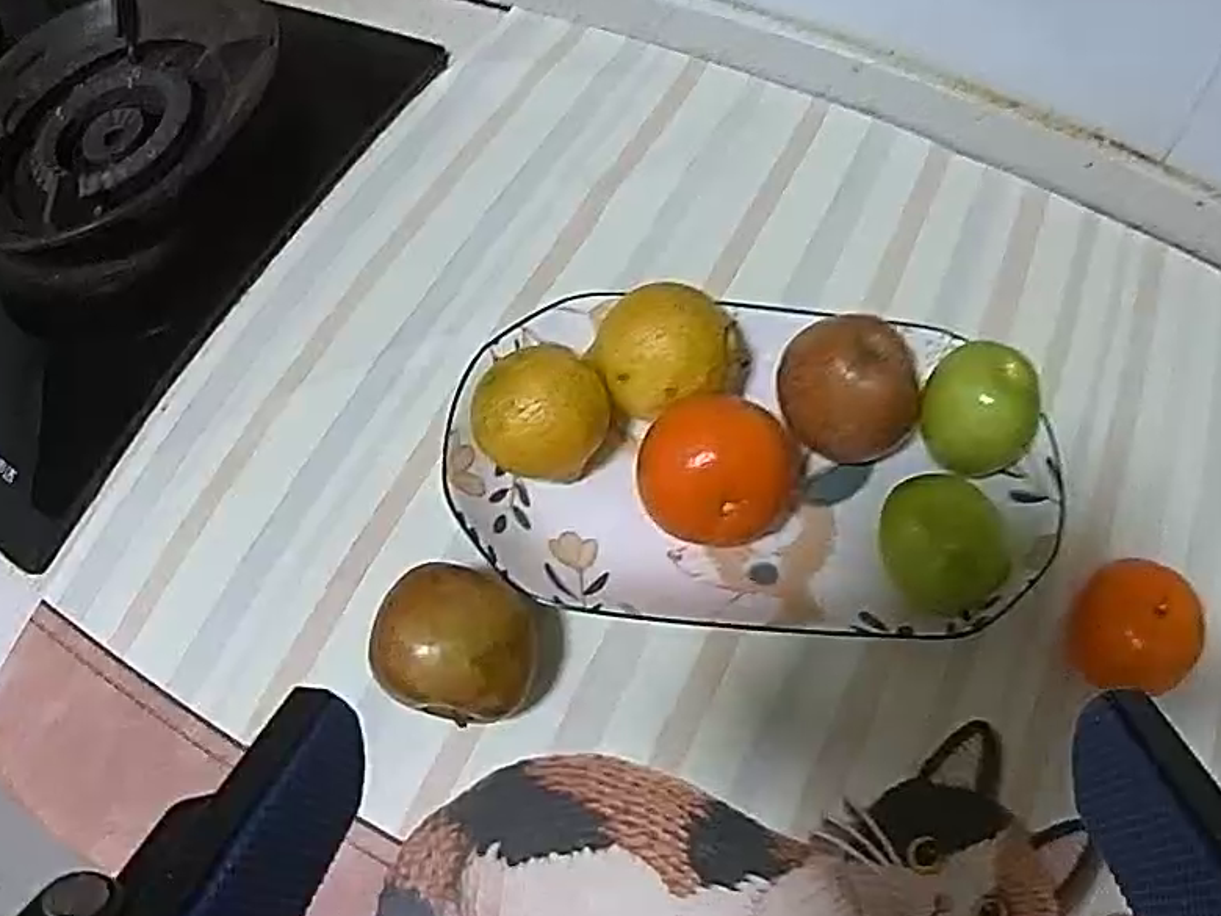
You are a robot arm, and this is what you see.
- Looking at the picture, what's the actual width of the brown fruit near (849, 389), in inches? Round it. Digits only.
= 2
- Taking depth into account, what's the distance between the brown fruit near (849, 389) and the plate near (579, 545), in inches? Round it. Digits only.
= 5
